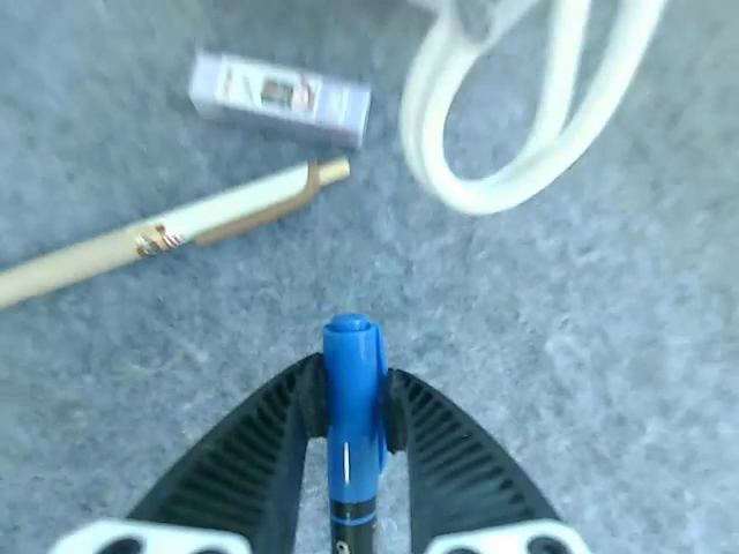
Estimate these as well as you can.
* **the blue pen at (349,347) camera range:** 124 mm
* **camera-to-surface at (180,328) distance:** 178 mm
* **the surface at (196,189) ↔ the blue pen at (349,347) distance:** 97 mm
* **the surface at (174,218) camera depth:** 175 mm
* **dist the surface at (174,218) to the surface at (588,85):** 163 mm
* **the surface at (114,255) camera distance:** 172 mm
